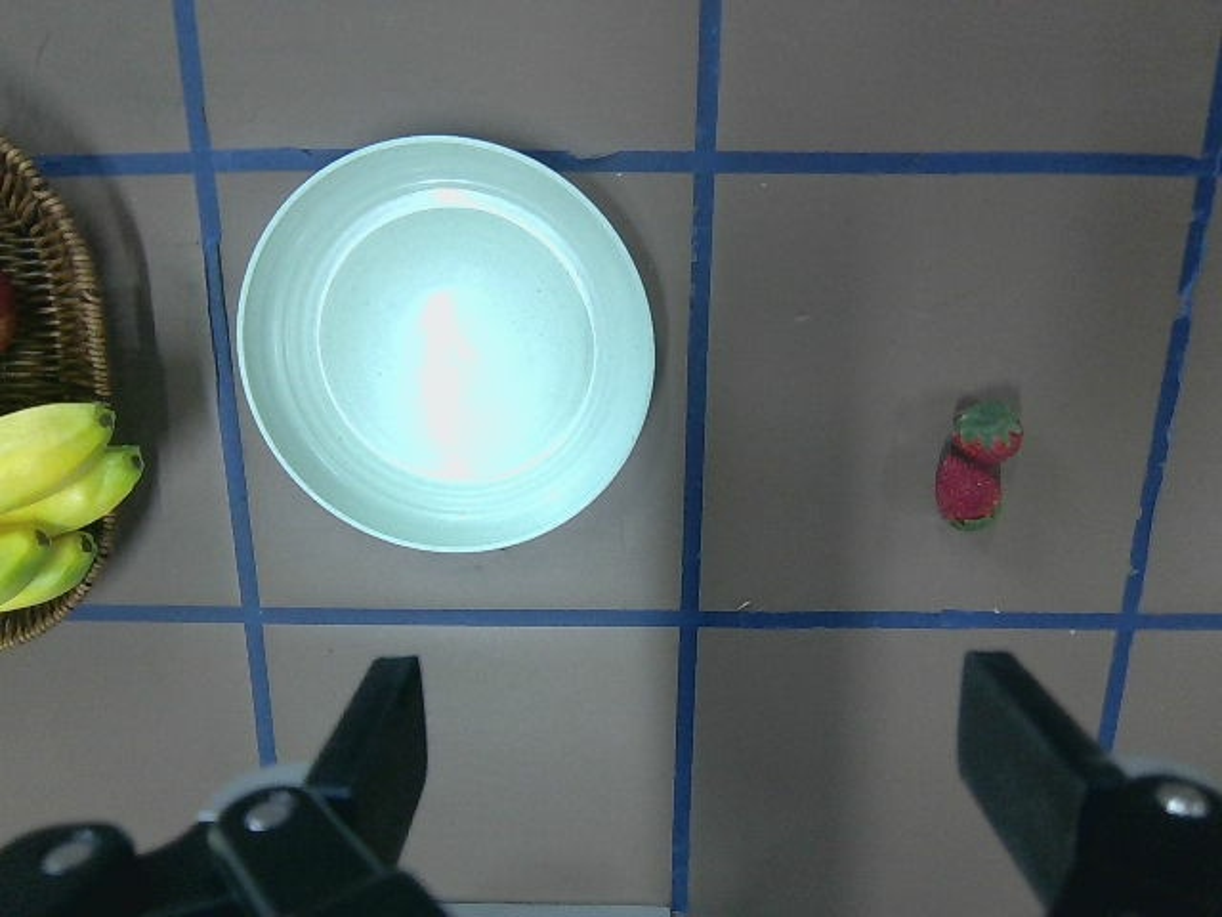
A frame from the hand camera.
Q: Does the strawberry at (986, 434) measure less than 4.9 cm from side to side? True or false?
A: True.
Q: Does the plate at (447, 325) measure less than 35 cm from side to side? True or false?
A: True.
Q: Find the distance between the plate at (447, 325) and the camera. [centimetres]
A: It's roughly 43.9 cm from the lens.
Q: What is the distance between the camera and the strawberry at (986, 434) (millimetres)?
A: Somewhere near 432 mm.
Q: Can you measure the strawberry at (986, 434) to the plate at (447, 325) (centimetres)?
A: Around 26.7 cm.
